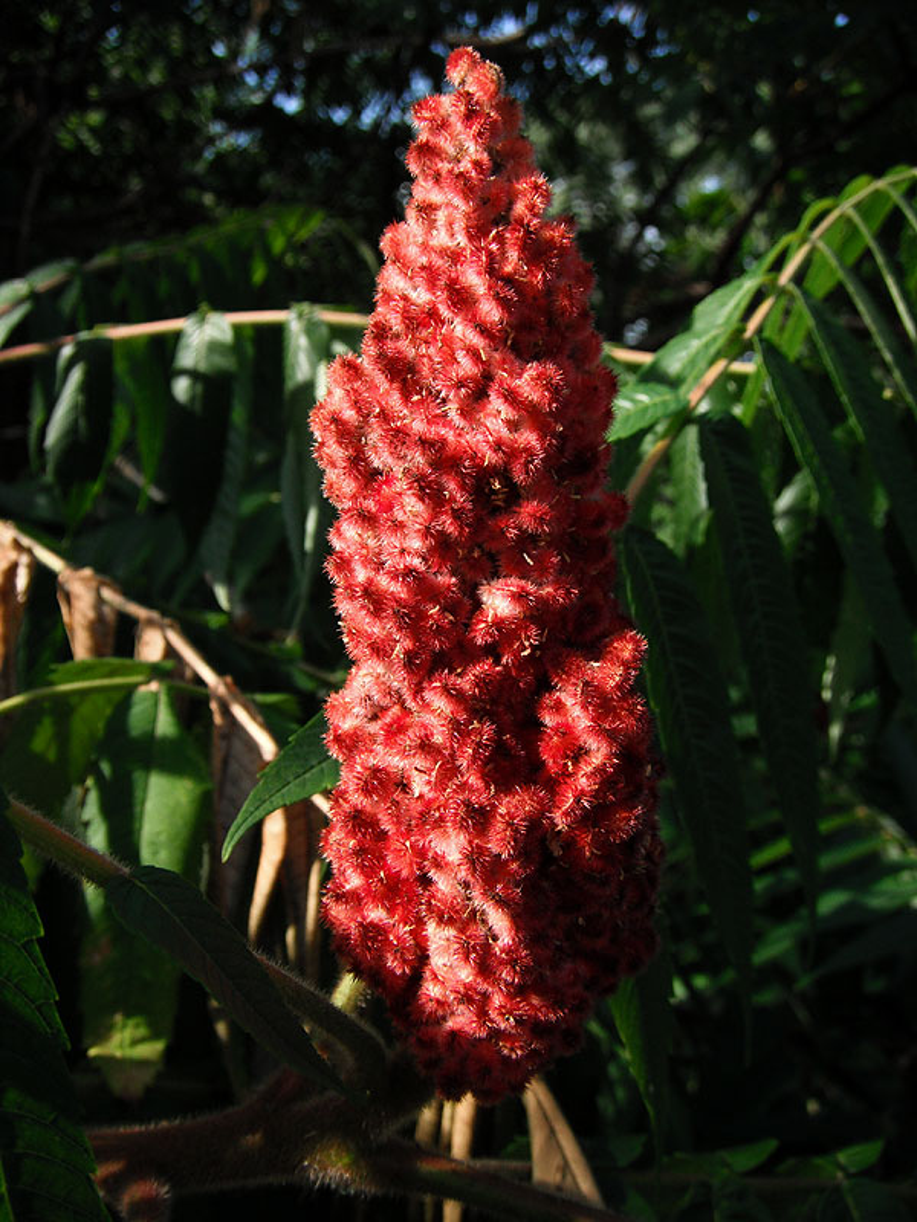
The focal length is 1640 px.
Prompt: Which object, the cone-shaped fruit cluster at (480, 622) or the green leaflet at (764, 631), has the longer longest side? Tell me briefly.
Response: Probably the cone-shaped fruit cluster.

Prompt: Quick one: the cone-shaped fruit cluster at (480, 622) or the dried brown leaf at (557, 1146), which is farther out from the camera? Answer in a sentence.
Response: I think the dried brown leaf.

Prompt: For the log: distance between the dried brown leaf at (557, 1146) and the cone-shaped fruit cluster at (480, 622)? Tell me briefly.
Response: Around 11.9 cm.

